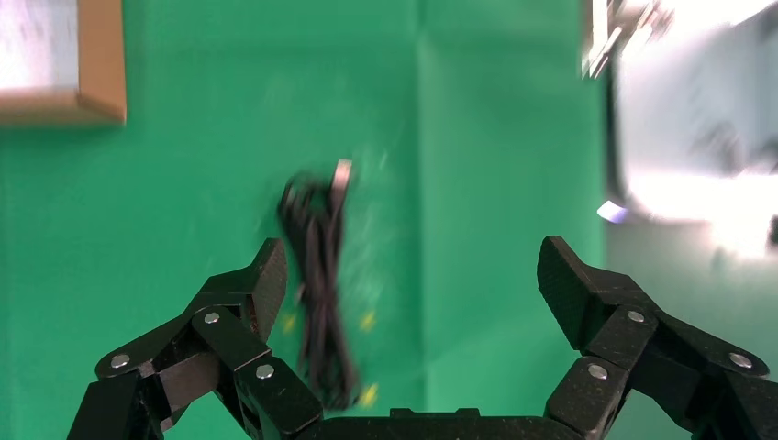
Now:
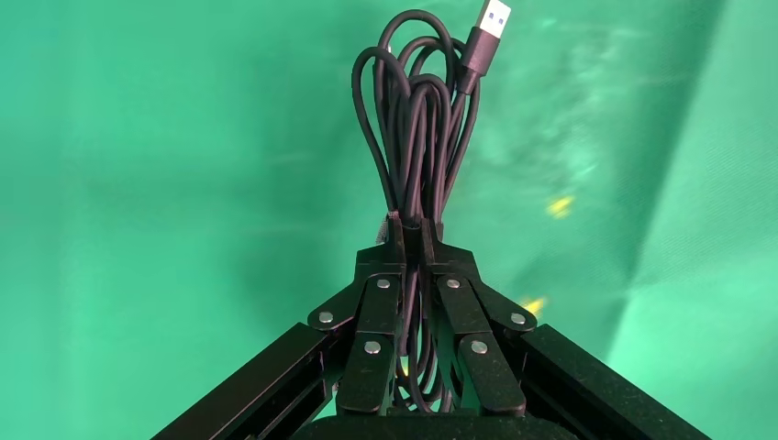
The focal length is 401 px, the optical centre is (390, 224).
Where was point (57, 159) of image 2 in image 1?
[12, 357]
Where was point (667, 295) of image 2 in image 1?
[450, 364]
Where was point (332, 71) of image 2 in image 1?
[205, 264]
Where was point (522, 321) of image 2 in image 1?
on the gripper
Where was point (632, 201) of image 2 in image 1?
[409, 309]
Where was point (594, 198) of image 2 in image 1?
[386, 312]
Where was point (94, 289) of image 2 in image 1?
out of view
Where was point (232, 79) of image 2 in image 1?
[139, 280]
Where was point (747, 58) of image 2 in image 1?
[444, 217]
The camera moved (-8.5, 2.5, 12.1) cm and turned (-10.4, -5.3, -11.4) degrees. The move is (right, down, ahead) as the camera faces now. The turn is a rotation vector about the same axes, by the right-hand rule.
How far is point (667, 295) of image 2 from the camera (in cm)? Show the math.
Same point in image 1: (450, 364)
Lens distortion: small
Corrected for the turn = (450, 364) rotated by (10.4, 5.3, 11.4) degrees = (464, 300)
Disparity in x = 464 - 667 = -203 px
Pixels from centre = 464 - 390 = 74 px
Depth = (focal length * move right - pixels from centre * move ahead) / disparity = (401 * (-8.5) - 74 * 12.1) / (-203) = (-3408.5 - 895.4) / (-203) = -4303.9 / (-203) = 21.2 cm
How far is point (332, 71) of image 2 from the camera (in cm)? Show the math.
Same point in image 1: (205, 264)
Lens distortion: small
Corrected for the turn = (205, 264) rotated by (10.4, 5.3, 11.4) degrees = (250, 159)
Disparity in y = 159 - 71 = 88 px
Pixels from centre = 159 - 224 = -65 px
Depth = (focal length * move down - pixels from centre * move ahead) / disparity = (401 * 2.5 - (-65) * 12.1) / 88 = (1002.5 - (-786.5)) / 88 = 1789 / 88 = 20.3 cm
